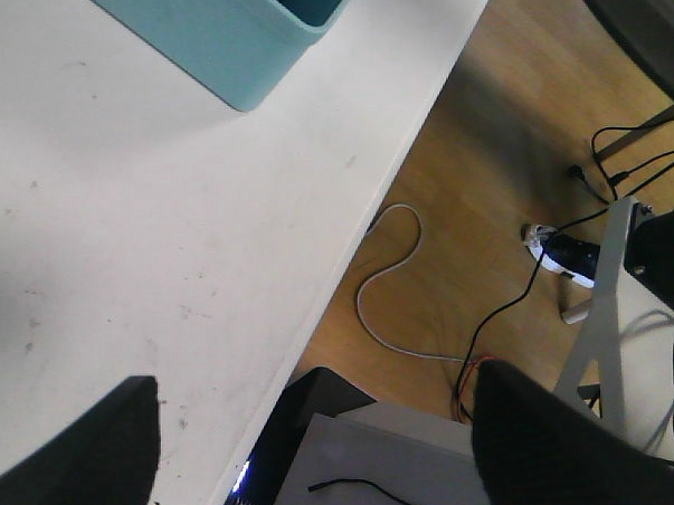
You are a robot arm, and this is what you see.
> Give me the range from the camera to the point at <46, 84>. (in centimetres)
30.6
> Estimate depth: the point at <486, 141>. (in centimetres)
148.0
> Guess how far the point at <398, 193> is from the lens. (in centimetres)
129.3
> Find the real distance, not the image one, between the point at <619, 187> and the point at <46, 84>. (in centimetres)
172.6
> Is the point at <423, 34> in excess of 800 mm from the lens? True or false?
False.
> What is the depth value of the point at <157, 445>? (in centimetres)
9.8
